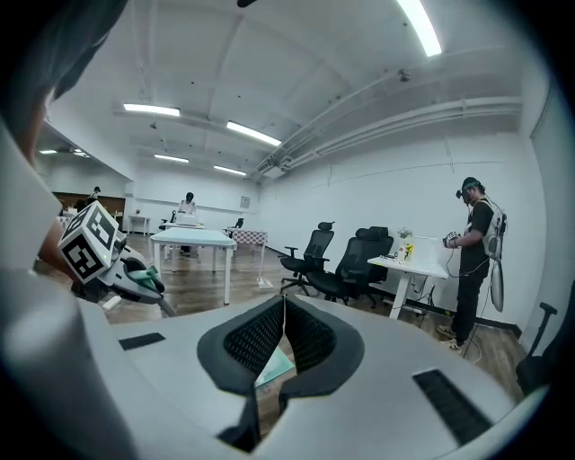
Query: In this picture, how far from the camera is point (x=204, y=218)? [feet] No need to be exact.
Result: approx. 16 ft
Query: Is point (x=358, y=186) out past 10 ft from the camera?
Result: no
Query: Compute the depth of point (x=330, y=141) in camera coordinates. [feet] No need to be exact.
Result: approx. 8 ft
Query: I'm trying to tell which is farther from the camera, point (x=311, y=163) or point (x=354, y=158).
Result: point (x=311, y=163)
Query: Point (x=310, y=243) is how far from the camera? [feet] No need to be exact.
Result: approx. 8 ft
Query: Looking at this photo, what's the depth of point (x=261, y=280)? [feet] No need to be exact.
Result: approx. 7 ft
